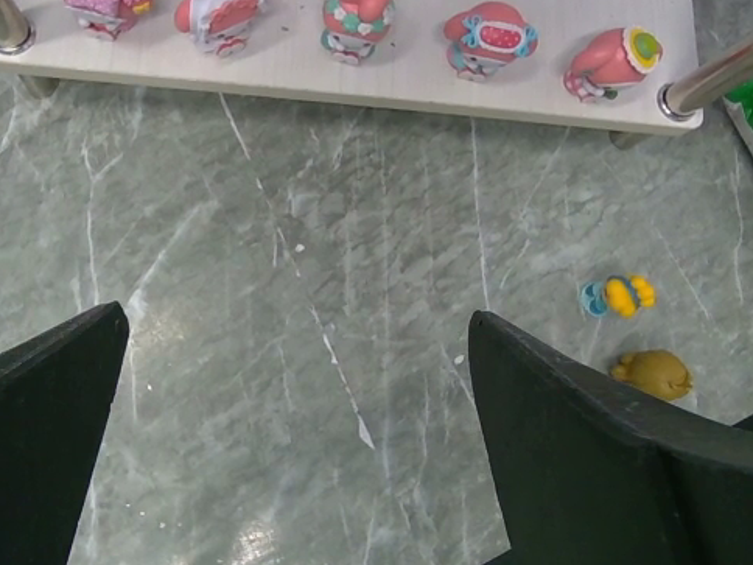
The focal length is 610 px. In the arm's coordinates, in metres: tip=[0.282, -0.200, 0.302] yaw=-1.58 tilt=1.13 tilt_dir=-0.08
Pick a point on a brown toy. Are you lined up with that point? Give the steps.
Brown toy: pixel (657, 372)
Going straight down, the gripper lands at: (247, 371)
Gap right in the image: about 0.280 m
Gap up in the image: about 0.002 m
Image right, in the arm's axes = (cos(yaw), sin(yaw)) = (cos(-1.58), sin(-1.58)) = (-0.009, -1.000)
Image up, in the arm's axes = (-sin(yaw), cos(yaw)) = (1.000, -0.009)
Move = gap right * image right + gap up * image up = 0.280 * (-0.009, -1.000) + 0.002 * (1.000, -0.009) = (-0.001, -0.280) m
Target = tip + move = (0.282, -0.200) + (-0.001, -0.280) = (0.281, -0.480) m
Distance to move = sqrt((-0.001)^2 + (-0.280)^2) = 0.280 m
Lined up (within 0.02 m)? 0.280 >= 0.02, so no
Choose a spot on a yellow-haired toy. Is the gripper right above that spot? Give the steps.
Yellow-haired toy: pixel (623, 294)
Going straight down, the gripper lands at: (247, 371)
Gap right in the image: about 0.258 m
Gap up in the image: about 0.054 m
Image right, in the arm's axes = (cos(yaw), sin(yaw)) = (cos(-1.58), sin(-1.58)) = (-0.009, -1.000)
Image up, in the arm's axes = (-sin(yaw), cos(yaw)) = (1.000, -0.009)
Move = gap right * image right + gap up * image up = 0.258 * (-0.009, -1.000) + 0.054 * (1.000, -0.009) = (0.052, -0.258) m
Target = tip + move = (0.282, -0.200) + (0.052, -0.258) = (0.334, -0.458) m
Distance to move = sqrt(0.052^2 + (-0.258)^2) = 0.263 m
Lined up (within 0.02 m)? 0.263 >= 0.02, so no
